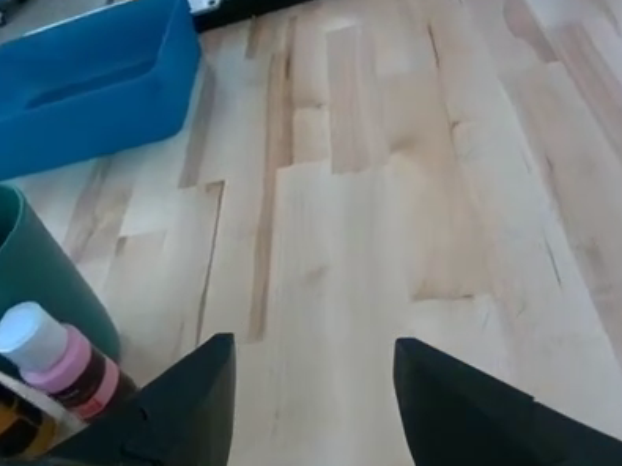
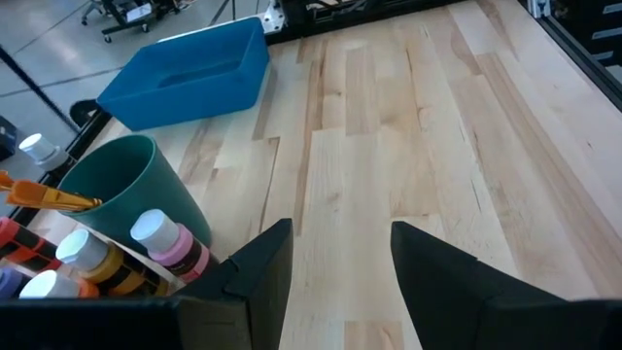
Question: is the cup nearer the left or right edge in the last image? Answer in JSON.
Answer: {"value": "left"}

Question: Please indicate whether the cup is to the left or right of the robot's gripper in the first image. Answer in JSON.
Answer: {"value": "left"}

